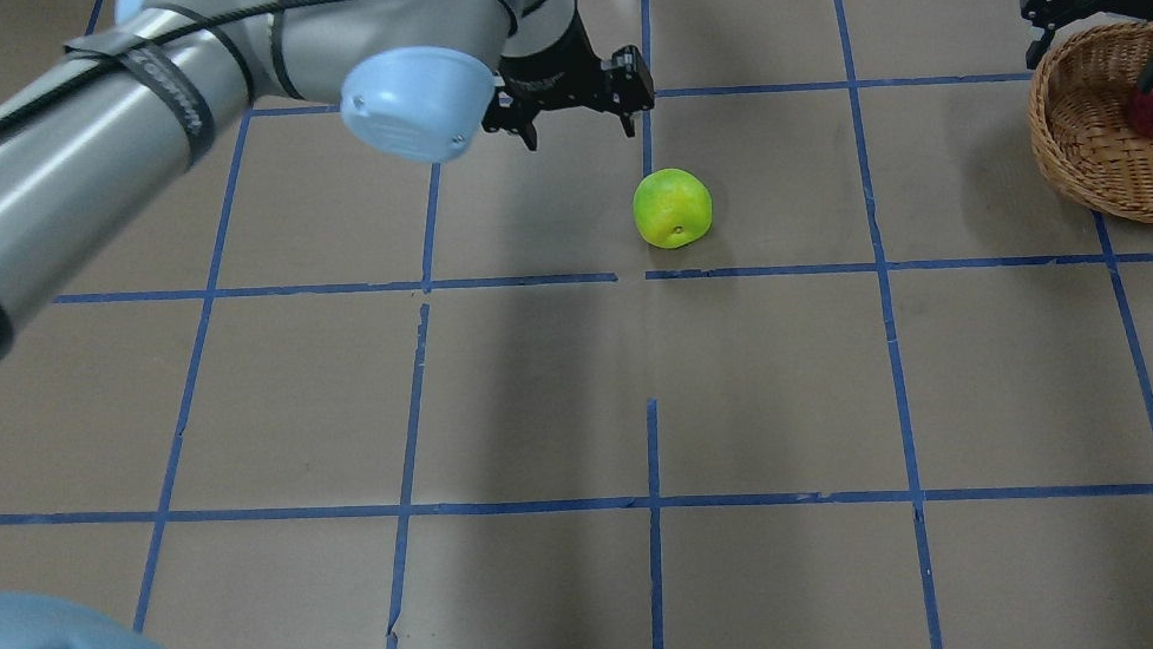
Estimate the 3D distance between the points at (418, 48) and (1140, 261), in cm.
78.0
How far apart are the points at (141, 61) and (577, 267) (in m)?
0.529
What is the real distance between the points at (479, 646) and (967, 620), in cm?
43.4
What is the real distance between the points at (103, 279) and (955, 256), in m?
0.932
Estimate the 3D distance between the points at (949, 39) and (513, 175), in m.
0.545
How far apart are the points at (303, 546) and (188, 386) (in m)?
0.223
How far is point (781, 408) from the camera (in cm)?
81.8
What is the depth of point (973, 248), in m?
0.873
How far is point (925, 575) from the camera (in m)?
0.745
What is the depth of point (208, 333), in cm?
88.1
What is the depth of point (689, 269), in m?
0.882
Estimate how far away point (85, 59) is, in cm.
39.6
